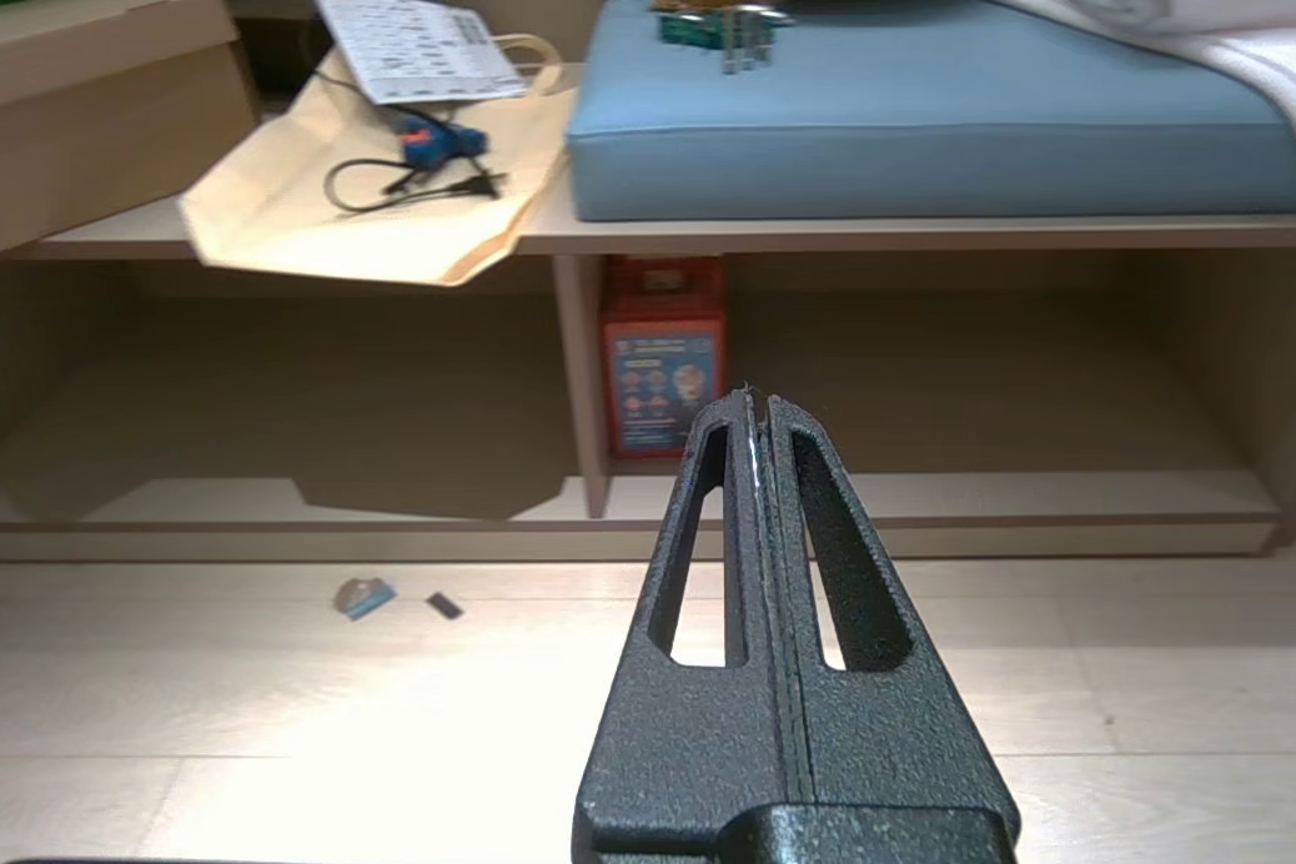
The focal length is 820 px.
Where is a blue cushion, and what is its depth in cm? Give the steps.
Pixel: (934, 108)
Endpoints: (577, 110), (1269, 103)
Size in pixels = sqrt((1269 - 577)^2 + (110 - 103)^2) = 692 px
Physical size ≈ 58.4 cm
Distance = focal length * physical size / size in pixels = 820 * 58.4 / 692 = 69.2 cm
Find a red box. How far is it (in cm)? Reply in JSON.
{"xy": [662, 322], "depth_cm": 89.8}
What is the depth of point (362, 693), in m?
0.852
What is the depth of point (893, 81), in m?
0.717
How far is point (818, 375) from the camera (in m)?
1.118
